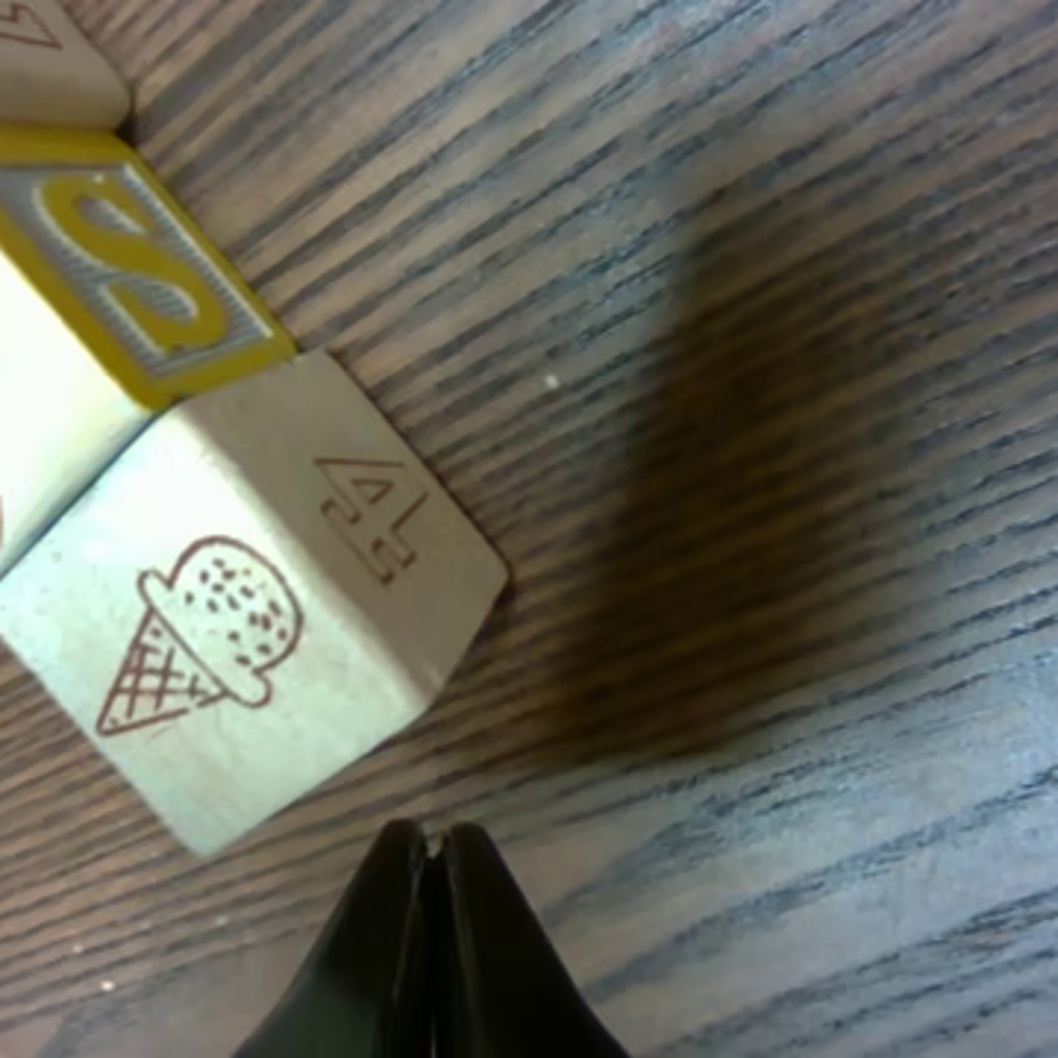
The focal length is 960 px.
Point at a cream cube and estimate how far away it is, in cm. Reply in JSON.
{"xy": [239, 612], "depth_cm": 7.7}
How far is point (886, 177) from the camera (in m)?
0.08
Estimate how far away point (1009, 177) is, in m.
0.08
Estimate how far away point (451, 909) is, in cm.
7.4
